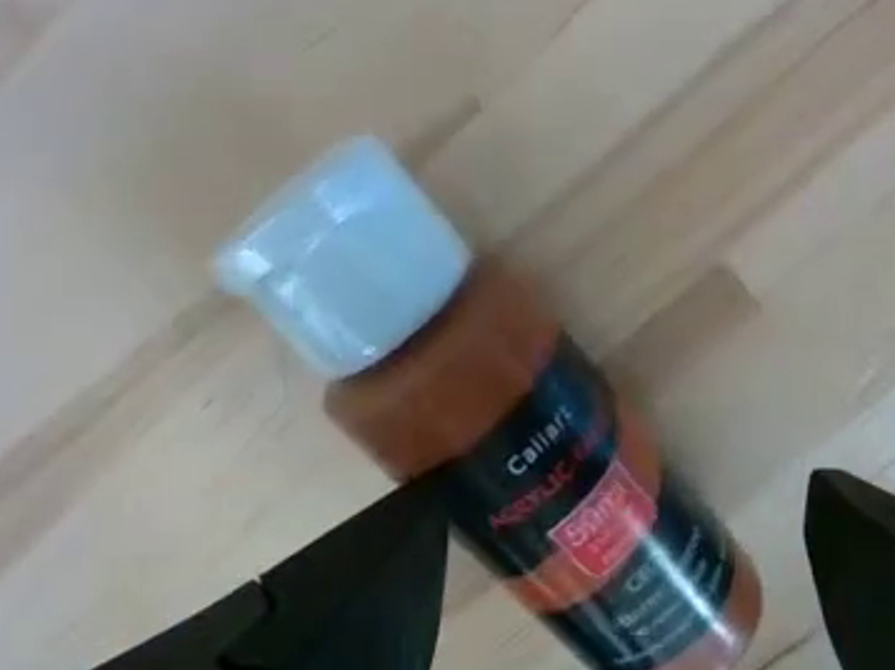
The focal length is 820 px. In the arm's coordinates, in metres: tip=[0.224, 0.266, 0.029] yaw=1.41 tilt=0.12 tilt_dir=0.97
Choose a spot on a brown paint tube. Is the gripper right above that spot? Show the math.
Brown paint tube: at (476, 401)
Where the gripper would land: (640, 496)
Error right in the image ≈ -0.022 m
Error up in the image ≈ 0.018 m
Image right, in the arm's axes = (cos(yaw), sin(yaw)) = (cos(1.41), sin(1.41)) = (0.160, 0.987)
Image up, in the arm's axes = (-sin(yaw), cos(yaw)) = (-0.987, 0.160)
Move = error right × image right + error up × image up = -0.022 × (0.160, 0.987) + 0.018 × (-0.987, 0.160) = (-0.021, -0.019) m
Target = tip + move = (0.224, 0.266) + (-0.021, -0.019) = (0.203, 0.247) m
Length of the move = √((-0.021)² + (-0.019)²) = 0.028 m
Lined up (within 0.02 m)? 0.028 ≥ 0.02, so no
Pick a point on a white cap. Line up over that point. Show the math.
White cap: at (348, 258)
Where the gripper would land: (640, 496)
Error right in the image ≈ -0.037 m
Error up in the image ≈ 0.035 m
Image right, in the arm's axes = (cos(yaw), sin(yaw)) = (cos(1.41), sin(1.41)) = (0.160, 0.987)
Image up, in the arm's axes = (-sin(yaw), cos(yaw)) = (-0.987, 0.160)
Move = error right × image right + error up × image up = -0.037 × (0.160, 0.987) + 0.035 × (-0.987, 0.160) = (-0.040, -0.031) m
Target = tip + move = (0.224, 0.266) + (-0.040, -0.031) = (0.184, 0.235) m
Length of the move = √((-0.040)² + (-0.031)²) = 0.051 m
Lined up before the move (within 0.02 m)? 0.051 ≥ 0.02, so no
